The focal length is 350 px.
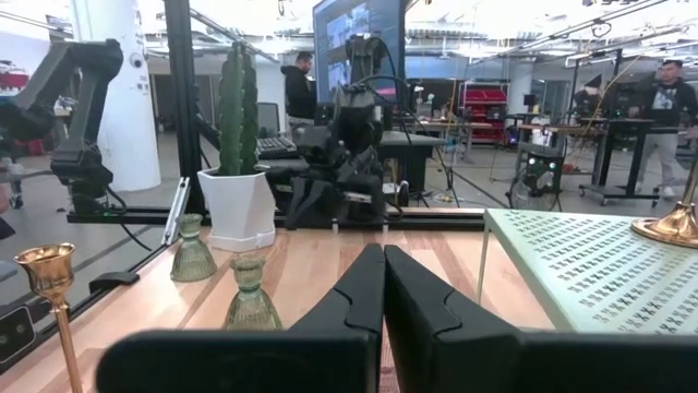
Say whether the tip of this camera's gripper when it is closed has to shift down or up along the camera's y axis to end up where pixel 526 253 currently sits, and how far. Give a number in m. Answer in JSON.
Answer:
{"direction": "down", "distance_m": 0.024}

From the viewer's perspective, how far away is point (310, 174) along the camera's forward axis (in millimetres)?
505

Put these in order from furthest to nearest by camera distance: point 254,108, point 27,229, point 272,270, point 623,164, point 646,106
point 623,164
point 646,106
point 27,229
point 254,108
point 272,270

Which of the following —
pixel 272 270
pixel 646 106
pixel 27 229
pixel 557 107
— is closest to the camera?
pixel 272 270

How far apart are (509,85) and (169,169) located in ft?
15.263

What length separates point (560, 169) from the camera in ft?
11.692

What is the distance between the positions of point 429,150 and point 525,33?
461.8cm

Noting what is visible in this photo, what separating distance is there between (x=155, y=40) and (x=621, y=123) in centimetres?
537.7

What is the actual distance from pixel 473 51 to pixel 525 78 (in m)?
0.826

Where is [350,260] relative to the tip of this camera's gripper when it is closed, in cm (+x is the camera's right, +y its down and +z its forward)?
(-1.0, 8.9, 51.5)

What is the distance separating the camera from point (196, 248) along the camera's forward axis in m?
0.556

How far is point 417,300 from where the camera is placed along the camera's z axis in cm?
7.0

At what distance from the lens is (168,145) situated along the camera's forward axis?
14.659 ft

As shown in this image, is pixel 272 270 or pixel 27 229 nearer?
pixel 272 270

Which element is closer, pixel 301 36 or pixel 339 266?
pixel 339 266

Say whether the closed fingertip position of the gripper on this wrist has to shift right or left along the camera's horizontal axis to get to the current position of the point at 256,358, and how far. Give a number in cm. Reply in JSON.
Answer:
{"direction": "left", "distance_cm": 2.0}

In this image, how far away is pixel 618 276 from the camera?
0.243 meters

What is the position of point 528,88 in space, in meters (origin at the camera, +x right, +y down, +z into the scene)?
(2.515, -1.550, 5.002)

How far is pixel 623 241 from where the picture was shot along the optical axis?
308mm

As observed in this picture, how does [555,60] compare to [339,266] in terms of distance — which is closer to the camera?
[339,266]

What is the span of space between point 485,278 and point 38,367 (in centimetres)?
57.3

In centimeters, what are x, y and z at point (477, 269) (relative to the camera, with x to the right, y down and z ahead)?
(21.5, 11.9, 60.1)

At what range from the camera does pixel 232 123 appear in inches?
25.05

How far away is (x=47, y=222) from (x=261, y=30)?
319.5 cm

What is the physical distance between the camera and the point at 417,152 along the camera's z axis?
1307mm

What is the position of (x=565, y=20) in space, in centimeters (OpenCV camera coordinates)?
(292.1, -242.2, 479.4)

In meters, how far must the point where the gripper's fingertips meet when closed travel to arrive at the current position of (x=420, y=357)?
0.044
